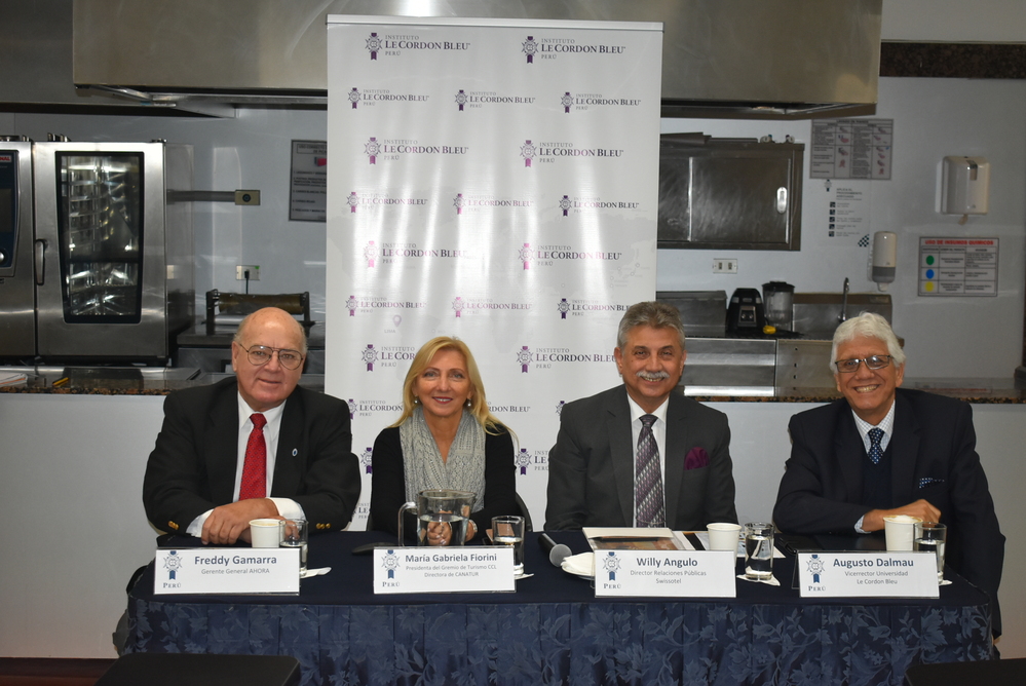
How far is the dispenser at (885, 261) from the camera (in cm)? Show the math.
Edge pixels: (885, 230), (882, 291)
True size: about 29.9 cm
Size in pixels = sqrt((885 - 882)^2 + (291 - 230)^2) = 61 px
Focal length: about 1630 px
Depth = focal length * true size / size in pixels = 1630 * 29.9 / 61 = 799.0 cm
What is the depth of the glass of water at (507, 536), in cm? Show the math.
Edge pixels: (516, 515), (516, 575)
True size: about 13.5 cm
Size in pixels = 575 - 515 = 60 px
Depth = focal length * true size / size in pixels = 1630 * 13.5 / 60 = 366.8 cm
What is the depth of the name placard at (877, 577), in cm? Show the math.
Edge pixels: (799, 574), (937, 574)
True size: about 29.8 cm
Size in pixels = 937 - 799 = 138 px
Depth = focal length * true size / size in pixels = 1630 * 29.8 / 138 = 352.0 cm
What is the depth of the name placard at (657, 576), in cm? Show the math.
Edge pixels: (595, 573), (735, 574)
True size: about 30.0 cm
Size in pixels = sqrt((735 - 595)^2 + (574 - 573)^2) = 140 px
Depth = focal length * true size / size in pixels = 1630 * 30.0 / 140 = 349.3 cm
